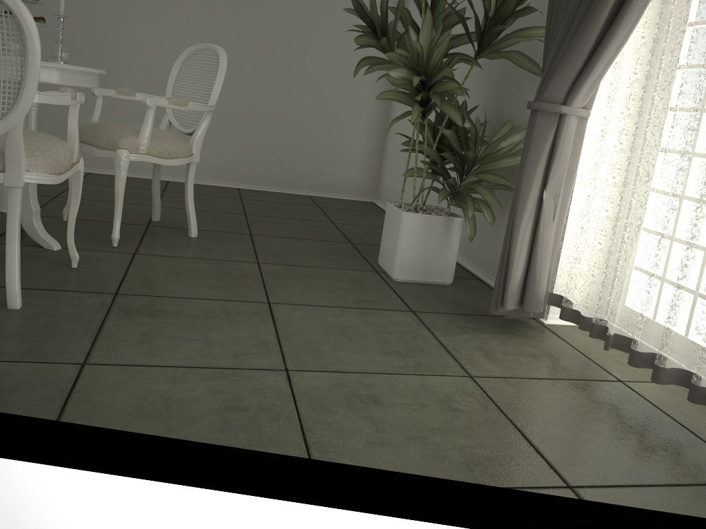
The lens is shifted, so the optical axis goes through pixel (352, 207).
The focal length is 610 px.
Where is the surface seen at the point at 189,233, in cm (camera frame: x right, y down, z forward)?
(-90, 14, 336)

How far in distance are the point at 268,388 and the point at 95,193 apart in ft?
9.65

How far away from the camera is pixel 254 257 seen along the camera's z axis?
3.11m

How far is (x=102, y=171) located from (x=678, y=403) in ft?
14.6

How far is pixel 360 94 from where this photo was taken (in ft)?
17.7

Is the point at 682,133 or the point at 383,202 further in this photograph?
the point at 383,202

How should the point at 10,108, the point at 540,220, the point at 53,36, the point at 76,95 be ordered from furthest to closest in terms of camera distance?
the point at 53,36
the point at 540,220
the point at 76,95
the point at 10,108

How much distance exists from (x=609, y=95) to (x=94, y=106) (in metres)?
4.05

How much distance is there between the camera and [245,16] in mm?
5051

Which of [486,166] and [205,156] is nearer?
[486,166]

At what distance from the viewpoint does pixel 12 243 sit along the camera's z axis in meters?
2.04

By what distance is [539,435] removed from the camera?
5.56 feet

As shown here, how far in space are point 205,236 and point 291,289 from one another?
36.9 inches

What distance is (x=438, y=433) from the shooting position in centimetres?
163

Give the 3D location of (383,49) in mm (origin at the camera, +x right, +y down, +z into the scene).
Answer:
(148, -758, 2935)

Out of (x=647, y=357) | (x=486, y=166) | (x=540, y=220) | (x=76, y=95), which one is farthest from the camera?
(x=486, y=166)

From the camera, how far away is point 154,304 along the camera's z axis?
227cm

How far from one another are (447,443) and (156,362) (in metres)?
0.87

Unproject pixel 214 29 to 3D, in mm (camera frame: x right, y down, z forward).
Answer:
(-1139, -1461, 5017)

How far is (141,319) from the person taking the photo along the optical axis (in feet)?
6.92

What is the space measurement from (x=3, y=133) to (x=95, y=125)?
1.01 meters

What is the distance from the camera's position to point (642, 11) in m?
2.09

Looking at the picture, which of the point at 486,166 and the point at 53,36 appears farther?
the point at 53,36
